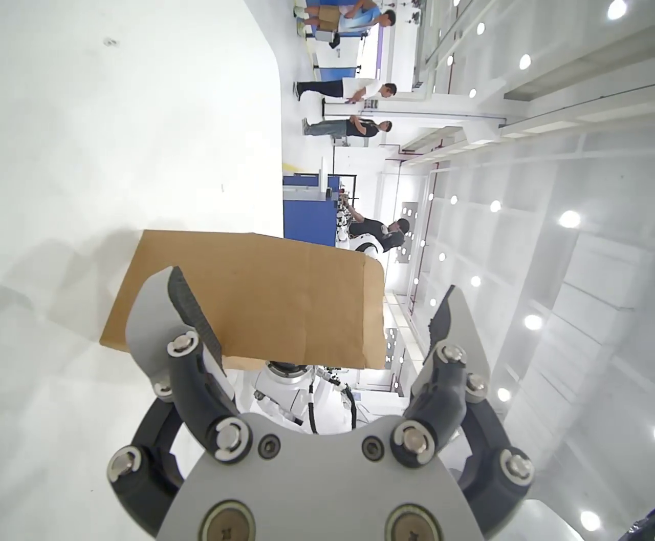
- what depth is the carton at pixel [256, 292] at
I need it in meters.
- Looks like 0.146 meters.
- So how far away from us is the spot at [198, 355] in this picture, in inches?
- About 2.9 inches from the camera.
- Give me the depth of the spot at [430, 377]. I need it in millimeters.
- Close to 80 millimeters.
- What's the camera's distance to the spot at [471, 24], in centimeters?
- Around 390.7 centimeters.
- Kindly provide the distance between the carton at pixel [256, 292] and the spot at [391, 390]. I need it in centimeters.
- Approximately 734.4 centimeters.
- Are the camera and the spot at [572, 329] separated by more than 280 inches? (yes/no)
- no
